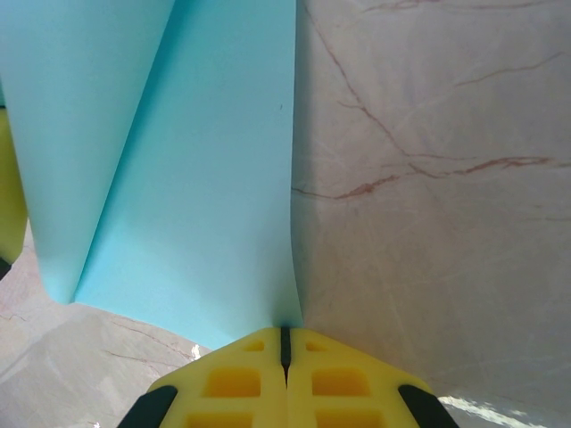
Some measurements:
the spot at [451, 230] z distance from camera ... 6 cm
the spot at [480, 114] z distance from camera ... 5 cm
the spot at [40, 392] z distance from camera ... 21 cm
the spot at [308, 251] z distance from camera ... 8 cm
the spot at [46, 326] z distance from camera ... 17 cm
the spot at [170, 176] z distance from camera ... 9 cm
